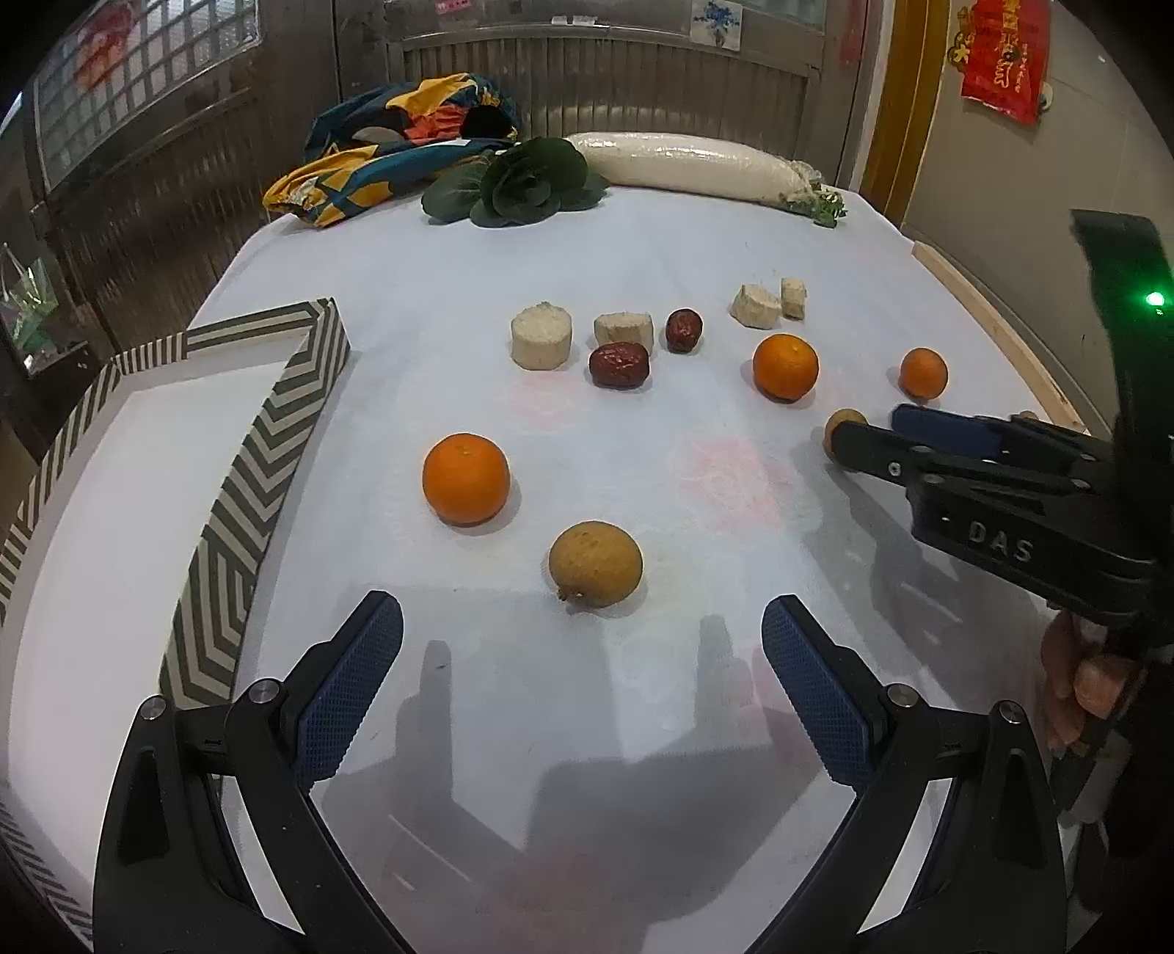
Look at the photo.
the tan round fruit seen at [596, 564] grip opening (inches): 1.1
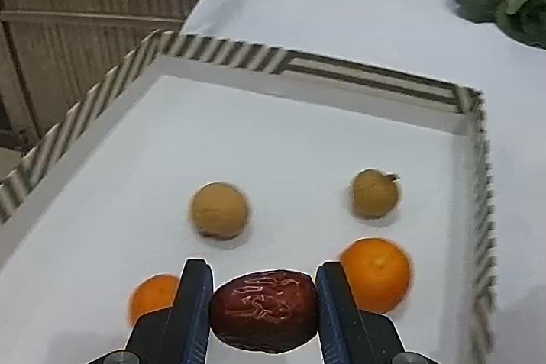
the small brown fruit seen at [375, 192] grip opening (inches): 1.0
